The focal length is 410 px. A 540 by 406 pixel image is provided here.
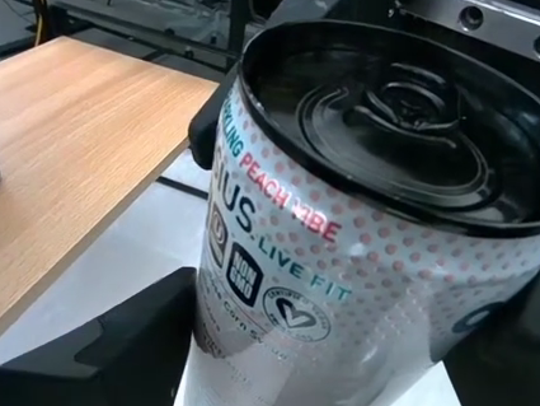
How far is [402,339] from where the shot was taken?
0.209 feet

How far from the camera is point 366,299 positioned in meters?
0.061

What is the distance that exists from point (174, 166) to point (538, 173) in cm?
49.9

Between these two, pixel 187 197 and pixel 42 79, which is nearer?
pixel 42 79

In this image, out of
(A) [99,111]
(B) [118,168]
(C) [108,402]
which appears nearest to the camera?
(C) [108,402]

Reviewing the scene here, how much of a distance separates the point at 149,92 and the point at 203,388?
31.6cm

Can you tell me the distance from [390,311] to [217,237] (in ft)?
0.101

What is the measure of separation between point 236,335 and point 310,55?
0.054 metres

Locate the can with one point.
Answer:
(367,233)

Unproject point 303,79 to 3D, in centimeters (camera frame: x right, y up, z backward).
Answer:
(0.6, 2.2, -7.3)

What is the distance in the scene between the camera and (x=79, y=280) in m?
0.386

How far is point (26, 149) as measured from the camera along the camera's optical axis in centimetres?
28.2

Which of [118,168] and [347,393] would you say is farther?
[118,168]

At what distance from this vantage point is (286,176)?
57 millimetres

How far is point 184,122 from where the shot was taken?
0.335 meters

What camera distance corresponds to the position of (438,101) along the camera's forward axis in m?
0.075

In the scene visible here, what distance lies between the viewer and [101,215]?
0.801ft

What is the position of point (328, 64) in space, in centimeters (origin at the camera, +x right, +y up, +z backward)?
(1.1, 2.5, -7.6)
